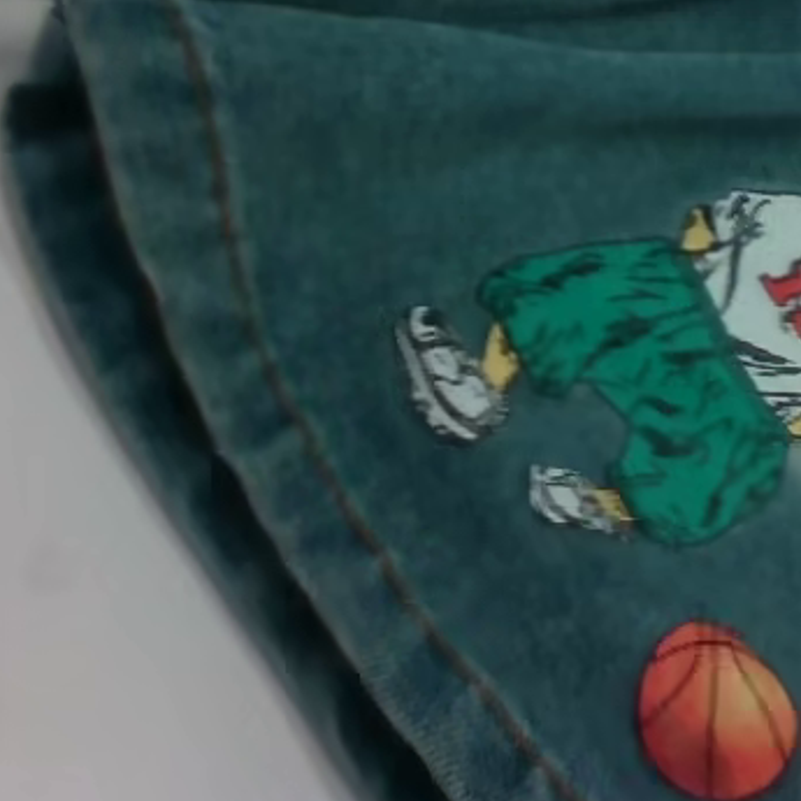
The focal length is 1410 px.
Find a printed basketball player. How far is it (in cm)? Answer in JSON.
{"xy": [716, 356], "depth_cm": 27.1}
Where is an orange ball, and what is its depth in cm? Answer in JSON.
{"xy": [716, 709], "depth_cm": 22.4}
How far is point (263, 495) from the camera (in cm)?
19.4
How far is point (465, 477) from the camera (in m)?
0.218
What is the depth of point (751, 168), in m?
0.312
